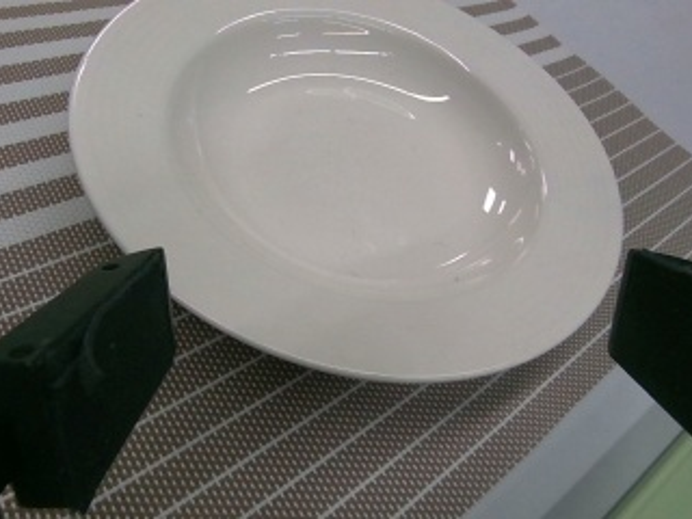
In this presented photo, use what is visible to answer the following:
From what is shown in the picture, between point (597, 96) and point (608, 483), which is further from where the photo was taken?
point (597, 96)

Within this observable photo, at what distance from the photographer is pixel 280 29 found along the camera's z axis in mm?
215

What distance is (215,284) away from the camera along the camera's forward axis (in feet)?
0.430

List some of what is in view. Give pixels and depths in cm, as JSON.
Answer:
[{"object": "plate", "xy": [349, 171], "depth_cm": 20.3}]

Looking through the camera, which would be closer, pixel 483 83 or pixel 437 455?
pixel 437 455

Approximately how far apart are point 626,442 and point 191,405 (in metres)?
0.156

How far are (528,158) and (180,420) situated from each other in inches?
6.89

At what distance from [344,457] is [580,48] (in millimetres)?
327

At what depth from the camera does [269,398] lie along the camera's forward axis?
0.150 meters

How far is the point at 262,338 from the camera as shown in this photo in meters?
0.123

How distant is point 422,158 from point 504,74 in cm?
6.2

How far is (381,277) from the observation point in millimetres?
174

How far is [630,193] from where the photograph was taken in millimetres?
254

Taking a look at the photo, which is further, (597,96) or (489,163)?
(597,96)

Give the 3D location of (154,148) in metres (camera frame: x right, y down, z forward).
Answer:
(-0.065, -0.038, 0.158)

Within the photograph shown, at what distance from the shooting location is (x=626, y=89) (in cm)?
31.6

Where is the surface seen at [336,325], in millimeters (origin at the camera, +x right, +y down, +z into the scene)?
(-3, 19, 135)

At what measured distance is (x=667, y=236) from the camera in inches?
9.56
